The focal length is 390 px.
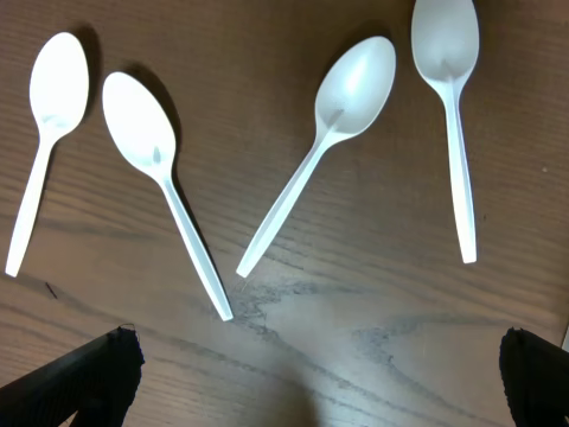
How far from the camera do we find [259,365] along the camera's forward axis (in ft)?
0.875

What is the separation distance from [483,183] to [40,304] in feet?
1.011

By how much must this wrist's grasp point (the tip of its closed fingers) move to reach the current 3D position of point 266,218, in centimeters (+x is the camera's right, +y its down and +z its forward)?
(-1.8, -3.0, 15.4)

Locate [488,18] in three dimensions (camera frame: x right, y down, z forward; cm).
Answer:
(11.8, -11.3, 21.2)

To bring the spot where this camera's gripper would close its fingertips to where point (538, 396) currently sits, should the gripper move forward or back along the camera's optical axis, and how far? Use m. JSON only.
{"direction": "back", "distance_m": 0.019}

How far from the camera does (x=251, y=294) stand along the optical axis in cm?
25.9

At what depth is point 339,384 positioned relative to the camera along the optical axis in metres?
0.261

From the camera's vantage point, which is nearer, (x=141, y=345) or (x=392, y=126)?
(x=392, y=126)

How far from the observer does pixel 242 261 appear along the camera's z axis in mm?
256

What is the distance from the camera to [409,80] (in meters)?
0.223

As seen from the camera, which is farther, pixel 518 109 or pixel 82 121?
pixel 82 121

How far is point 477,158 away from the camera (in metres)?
0.225

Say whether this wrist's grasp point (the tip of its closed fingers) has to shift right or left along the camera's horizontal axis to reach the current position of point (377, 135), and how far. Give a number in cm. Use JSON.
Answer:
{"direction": "right", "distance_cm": 5.0}

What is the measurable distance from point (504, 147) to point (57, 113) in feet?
0.900

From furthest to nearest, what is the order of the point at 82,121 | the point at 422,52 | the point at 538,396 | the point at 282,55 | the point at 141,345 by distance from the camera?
the point at 141,345
the point at 82,121
the point at 282,55
the point at 422,52
the point at 538,396

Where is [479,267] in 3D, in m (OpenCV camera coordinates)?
(0.124, 0.034, 0.235)

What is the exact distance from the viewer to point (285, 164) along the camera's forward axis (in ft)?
0.793

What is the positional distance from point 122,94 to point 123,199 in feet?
0.221

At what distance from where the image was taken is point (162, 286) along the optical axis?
26.7cm

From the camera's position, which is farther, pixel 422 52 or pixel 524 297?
pixel 524 297

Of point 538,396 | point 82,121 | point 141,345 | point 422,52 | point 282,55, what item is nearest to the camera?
point 538,396

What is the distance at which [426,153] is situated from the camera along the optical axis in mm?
228

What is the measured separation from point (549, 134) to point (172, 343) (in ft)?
0.913

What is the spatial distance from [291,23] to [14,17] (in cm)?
17.3

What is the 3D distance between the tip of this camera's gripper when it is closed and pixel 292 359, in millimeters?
180

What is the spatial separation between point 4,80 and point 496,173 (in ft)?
1.034

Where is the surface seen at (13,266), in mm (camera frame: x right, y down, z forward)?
(-186, 36, 279)
